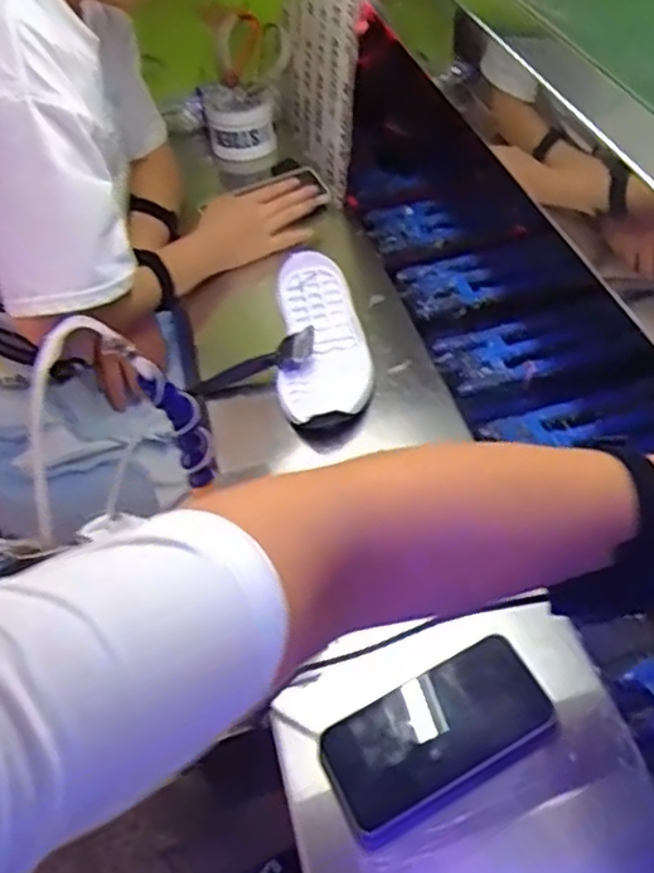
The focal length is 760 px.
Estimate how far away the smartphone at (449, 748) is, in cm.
54.2
